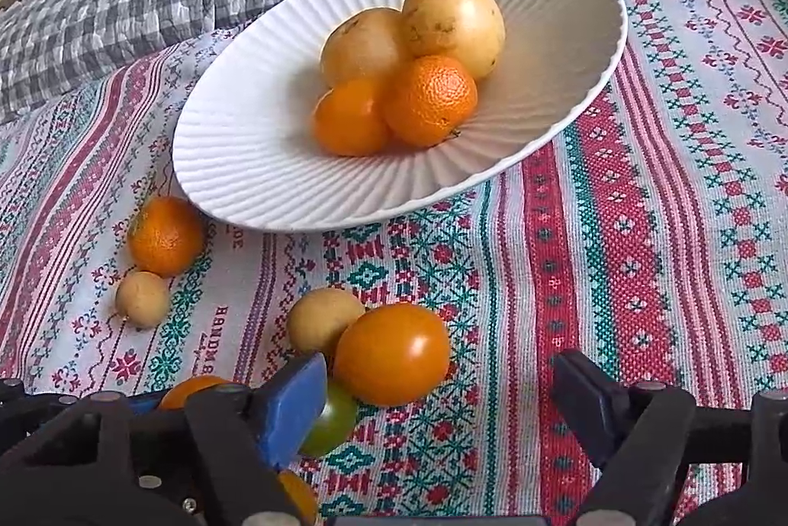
Prompt: From the cloth @ (x=736, y=224), is the small orange fruit @ (x=431, y=97) down or up in the frame?
Response: up

Prompt: In terms of width, is the small orange fruit @ (x=431, y=97) larger than 0.6 inches?
Response: yes

Prompt: Should the cloth @ (x=736, y=224) be slid right or left to be centred horizontally, assuming the camera doesn't move?
Response: left

